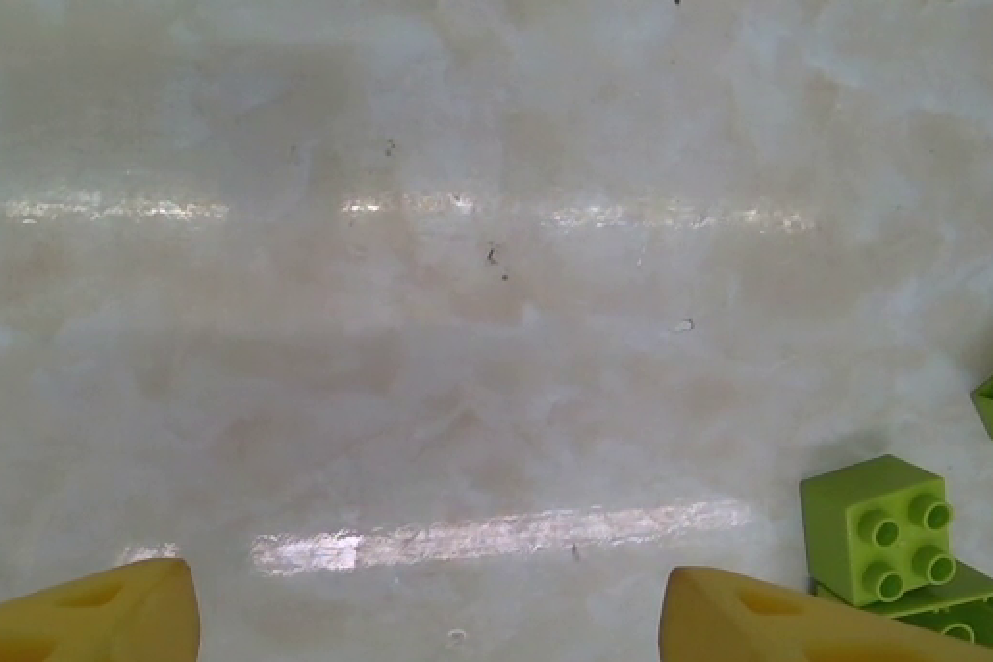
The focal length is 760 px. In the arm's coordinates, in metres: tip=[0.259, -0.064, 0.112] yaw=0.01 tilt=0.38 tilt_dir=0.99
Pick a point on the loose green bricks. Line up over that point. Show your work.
Loose green bricks: pixel (880, 526)
Spot straight below the gripper: (342, 404)
Error right in the image ≈ 0.147 m
Error up in the image ≈ -0.037 m
Image right, in the arm's axes = (cos(yaw), sin(yaw)) = (cos(0.01), sin(0.01)) = (1.000, 0.010)
Image up, in the arm's axes = (-sin(yaw), cos(yaw)) = (-0.010, 1.000)
Move = error right × image right + error up × image up = 0.147 × (1.000, 0.010) + (-0.037) × (-0.010, 1.000) = (0.147, -0.036) m
Target = tip + move = (0.259, -0.064) + (0.147, -0.036) = (0.406, -0.100) m
Distance to move = √(0.147² + (-0.036)²) = 0.151 m
Lined up before moving (within 0.02 m)? 0.151 ≥ 0.02, so no
